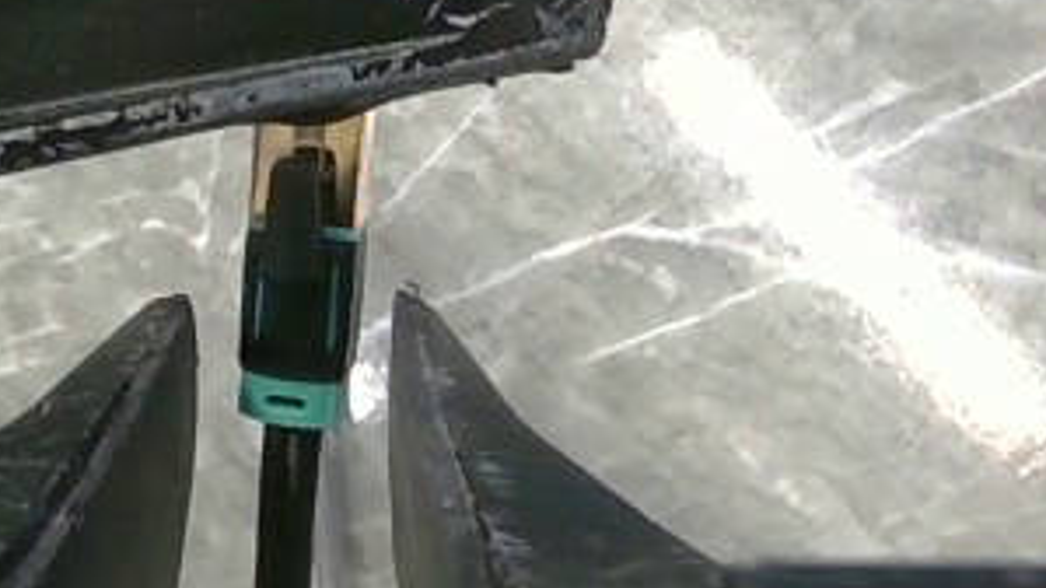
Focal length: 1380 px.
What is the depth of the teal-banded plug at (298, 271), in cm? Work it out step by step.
Actual size ~ 1.2 cm
Endpoints: (246, 270), (365, 273)
Size in pixels = sqrt((365 - 246)**2 + (273 - 270)**2) = 119 px
Depth = focal length * actual size / size in pixels = 1380 * 1.2 / 119 = 13.9 cm
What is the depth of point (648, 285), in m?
0.36
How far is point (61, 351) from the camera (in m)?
0.42
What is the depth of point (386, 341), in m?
0.38
